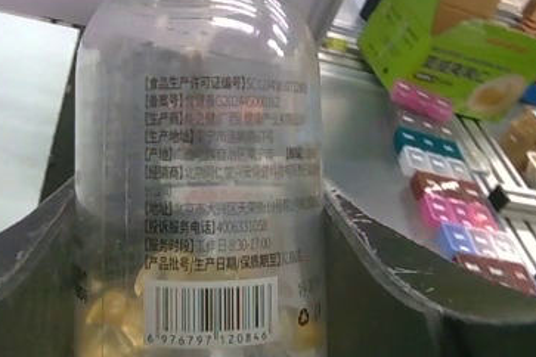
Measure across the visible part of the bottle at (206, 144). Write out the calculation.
Real size ≈ 4.8 cm
Opposite edges: (76, 144), (319, 144)
Size in the image = 319 - 76 = 243 px
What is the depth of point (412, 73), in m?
0.839
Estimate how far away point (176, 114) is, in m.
0.102
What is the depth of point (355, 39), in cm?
100.9
